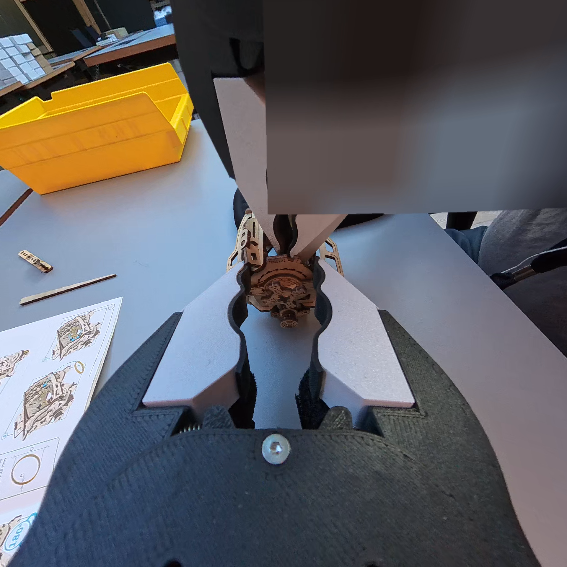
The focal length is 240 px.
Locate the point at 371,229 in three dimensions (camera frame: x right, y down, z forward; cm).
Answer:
(8.9, -5.4, 24.0)

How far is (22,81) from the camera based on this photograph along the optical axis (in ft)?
6.707

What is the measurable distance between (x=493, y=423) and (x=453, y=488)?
0.402 feet

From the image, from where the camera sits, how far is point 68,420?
16.6 cm

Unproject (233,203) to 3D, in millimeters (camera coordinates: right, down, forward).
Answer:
(-61, -98, 290)

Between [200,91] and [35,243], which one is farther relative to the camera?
[35,243]

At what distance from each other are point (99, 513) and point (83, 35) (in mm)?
7447

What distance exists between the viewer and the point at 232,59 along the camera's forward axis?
8.2 cm

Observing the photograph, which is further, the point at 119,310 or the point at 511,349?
the point at 119,310

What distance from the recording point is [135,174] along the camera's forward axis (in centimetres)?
41.6

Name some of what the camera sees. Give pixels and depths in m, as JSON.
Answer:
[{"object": "grey table", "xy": [147, 227], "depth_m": 0.308}, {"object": "wooden model", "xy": [280, 288], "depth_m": 0.139}, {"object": "thin wooden strip", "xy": [67, 288], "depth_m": 0.255}, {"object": "instruction sheet", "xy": [49, 383], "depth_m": 0.187}, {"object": "yellow bin", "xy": [92, 128], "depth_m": 0.355}]

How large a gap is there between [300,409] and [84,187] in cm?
51.2

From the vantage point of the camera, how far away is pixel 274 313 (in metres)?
0.168

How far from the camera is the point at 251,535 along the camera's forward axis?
0.130 ft

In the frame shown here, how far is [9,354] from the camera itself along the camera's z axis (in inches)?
8.52

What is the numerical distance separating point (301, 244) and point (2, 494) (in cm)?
23.7

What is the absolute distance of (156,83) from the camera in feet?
1.564

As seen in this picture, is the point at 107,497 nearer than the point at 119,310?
Yes
